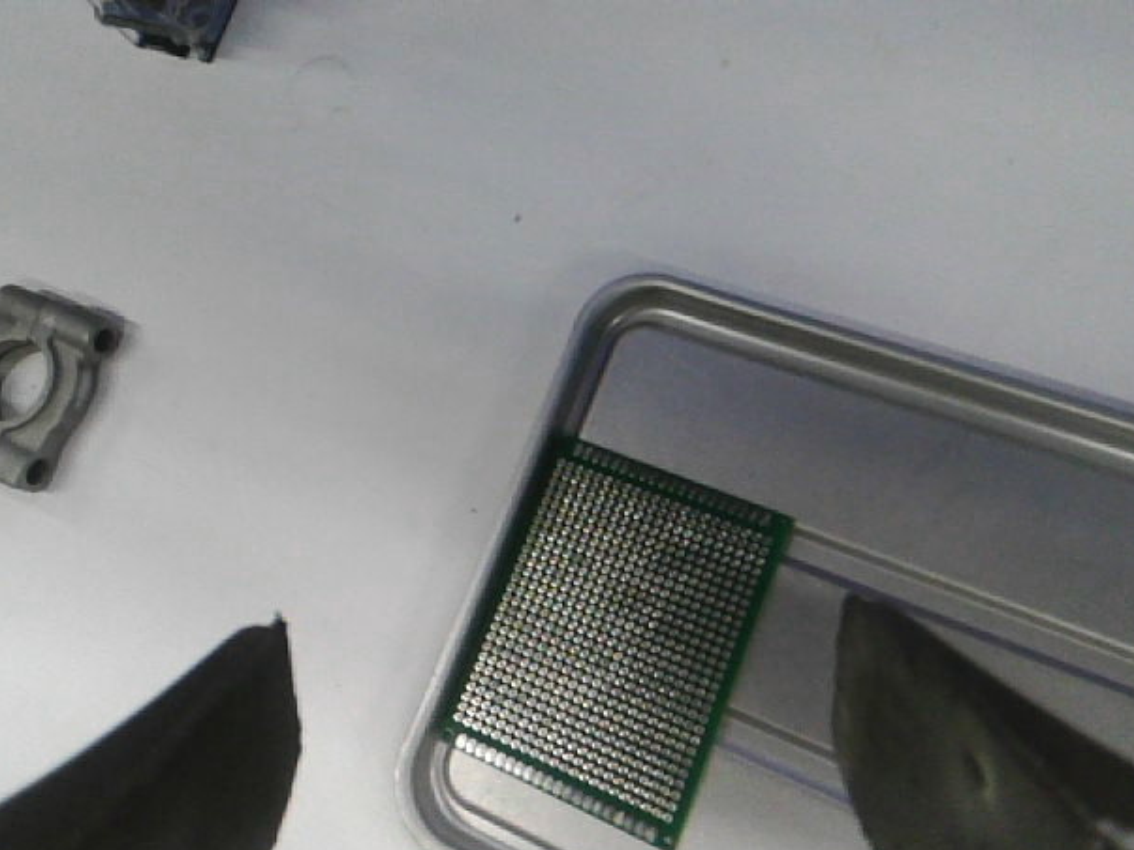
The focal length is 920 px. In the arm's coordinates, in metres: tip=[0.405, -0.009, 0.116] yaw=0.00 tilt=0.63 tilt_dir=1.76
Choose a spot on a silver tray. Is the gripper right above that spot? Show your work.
Silver tray: pixel (956, 489)
Where the gripper would land: (632, 680)
Gap right in the picture ≈ 0.076 m
Gap up in the picture ≈ 0.041 m
Picture right, in the arm's axes = (cos(yaw), sin(yaw)) = (cos(0.00), sin(0.00)) = (1.000, 0.000)
Picture up, in the arm's axes = (-sin(yaw), cos(yaw)) = (0.000, 1.000)
Move = gap right * picture right + gap up * picture up = 0.076 * (1.000, 0.000) + 0.041 * (0.000, 1.000) = (0.076, 0.041) m
New position = tip + move = (0.405, -0.009) + (0.076, 0.041) = (0.481, 0.032) m
Distance to move = sqrt(0.076^2 + 0.041^2) = 0.086 m
Lined up (within 0.02 m)? 0.086 >= 0.02, so no
